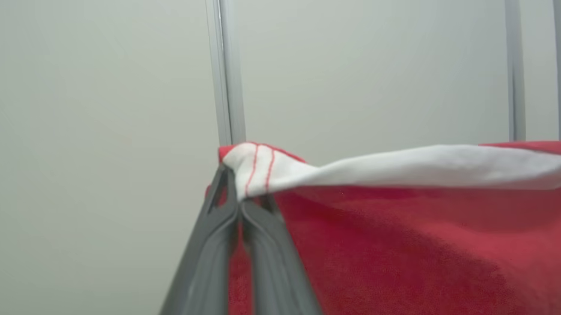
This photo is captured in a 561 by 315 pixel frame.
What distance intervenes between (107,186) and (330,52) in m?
0.641

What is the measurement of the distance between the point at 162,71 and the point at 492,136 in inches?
42.63

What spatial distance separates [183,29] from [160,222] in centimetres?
44.5

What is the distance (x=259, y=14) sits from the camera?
0.702m

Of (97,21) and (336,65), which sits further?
(336,65)

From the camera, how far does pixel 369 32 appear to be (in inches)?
32.75

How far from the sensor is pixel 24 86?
50.9cm

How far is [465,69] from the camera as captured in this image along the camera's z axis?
3.259ft

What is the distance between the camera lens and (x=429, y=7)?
90.5cm

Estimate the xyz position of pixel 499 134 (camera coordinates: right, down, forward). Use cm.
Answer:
(76.5, -8.3, 109.6)

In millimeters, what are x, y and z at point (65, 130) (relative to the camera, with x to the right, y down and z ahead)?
(-438, -55, 547)

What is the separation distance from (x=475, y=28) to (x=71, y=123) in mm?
1197

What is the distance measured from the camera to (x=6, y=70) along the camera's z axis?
49.3cm

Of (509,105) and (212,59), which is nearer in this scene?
(212,59)

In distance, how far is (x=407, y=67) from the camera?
90.0 cm

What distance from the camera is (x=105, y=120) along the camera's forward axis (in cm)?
57.9

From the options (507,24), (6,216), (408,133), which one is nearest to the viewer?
(6,216)

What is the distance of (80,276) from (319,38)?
2.626 ft

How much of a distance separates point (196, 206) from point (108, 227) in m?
0.194

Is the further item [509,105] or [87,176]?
[509,105]

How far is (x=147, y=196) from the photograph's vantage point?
629 mm

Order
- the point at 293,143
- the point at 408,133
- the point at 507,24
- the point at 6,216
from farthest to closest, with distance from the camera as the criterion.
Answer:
the point at 507,24 > the point at 408,133 > the point at 293,143 > the point at 6,216

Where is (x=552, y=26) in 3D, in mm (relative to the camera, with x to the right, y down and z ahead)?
(959, -465, 1077)
